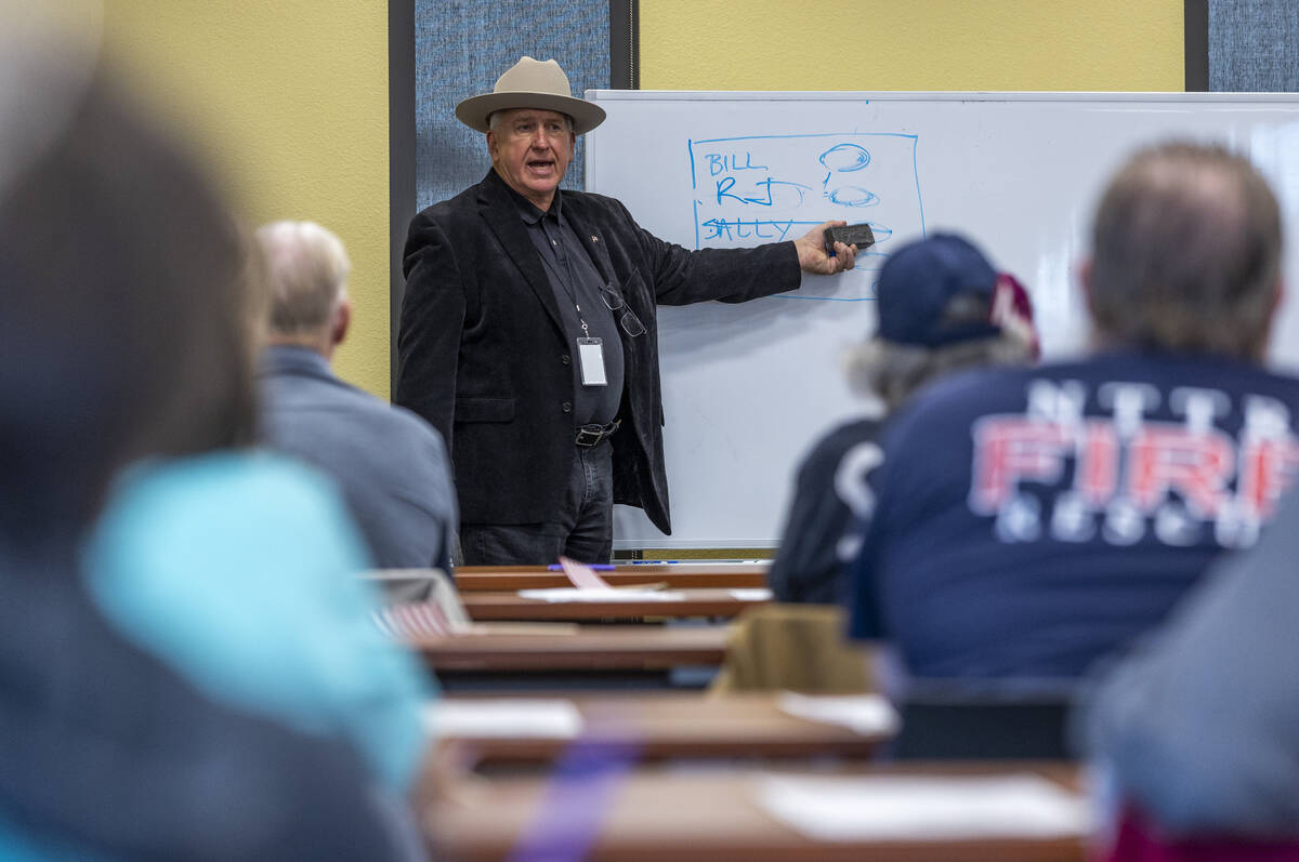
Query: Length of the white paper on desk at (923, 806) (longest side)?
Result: Lengthwise, the white paper on desk at (923, 806) comes in at around 1.0 ft.
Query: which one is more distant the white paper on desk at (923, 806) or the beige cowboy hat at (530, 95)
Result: In this photo, of the white paper on desk at (923, 806) and the beige cowboy hat at (530, 95), the more distant one is the beige cowboy hat.
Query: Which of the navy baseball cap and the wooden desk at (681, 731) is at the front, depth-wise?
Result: In the comparison between the navy baseball cap and the wooden desk at (681, 731), the closer to the camera is the wooden desk.
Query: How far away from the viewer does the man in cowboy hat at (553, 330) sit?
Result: The camera sees the man in cowboy hat at (553, 330) at a depth of 14.2 ft.
